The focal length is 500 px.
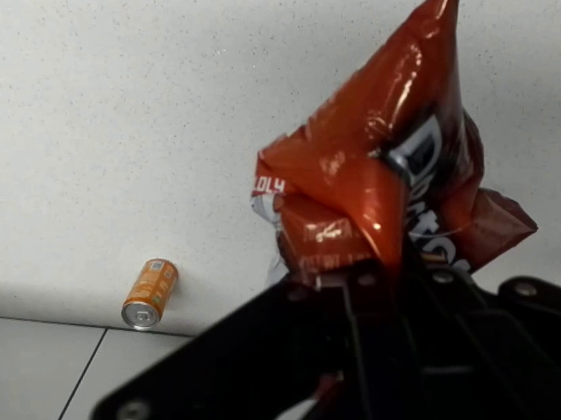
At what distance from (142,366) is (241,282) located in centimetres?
19.9

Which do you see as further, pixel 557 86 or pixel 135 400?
pixel 557 86

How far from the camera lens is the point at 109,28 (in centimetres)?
60.9

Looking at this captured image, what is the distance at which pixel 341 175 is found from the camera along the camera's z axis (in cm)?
15.4

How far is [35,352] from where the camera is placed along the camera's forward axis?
0.78 metres

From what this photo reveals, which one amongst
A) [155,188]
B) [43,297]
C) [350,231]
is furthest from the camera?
[43,297]

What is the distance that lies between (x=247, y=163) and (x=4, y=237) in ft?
1.35

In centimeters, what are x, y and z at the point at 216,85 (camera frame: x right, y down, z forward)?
(-8.1, -15.8, 63.2)

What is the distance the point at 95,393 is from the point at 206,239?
27.2cm

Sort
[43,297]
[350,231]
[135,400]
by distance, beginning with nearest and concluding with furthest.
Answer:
1. [135,400]
2. [350,231]
3. [43,297]

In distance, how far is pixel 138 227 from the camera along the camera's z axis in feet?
2.45

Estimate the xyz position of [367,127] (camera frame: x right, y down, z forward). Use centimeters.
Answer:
(2.6, -2.5, 15.1)

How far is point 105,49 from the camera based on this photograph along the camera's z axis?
0.62 metres

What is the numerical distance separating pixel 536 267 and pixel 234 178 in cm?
46.0

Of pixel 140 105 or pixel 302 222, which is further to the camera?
pixel 140 105

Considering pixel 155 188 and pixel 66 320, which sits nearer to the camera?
pixel 155 188

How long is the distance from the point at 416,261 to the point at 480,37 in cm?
52.5

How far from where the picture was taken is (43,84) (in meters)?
0.65

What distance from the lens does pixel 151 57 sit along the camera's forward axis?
2.043 ft

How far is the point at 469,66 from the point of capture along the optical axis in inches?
23.41

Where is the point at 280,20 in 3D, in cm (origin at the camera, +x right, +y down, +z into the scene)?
(0.0, -22.4, 58.7)

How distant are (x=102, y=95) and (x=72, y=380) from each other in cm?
41.8

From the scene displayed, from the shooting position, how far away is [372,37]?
0.59 meters
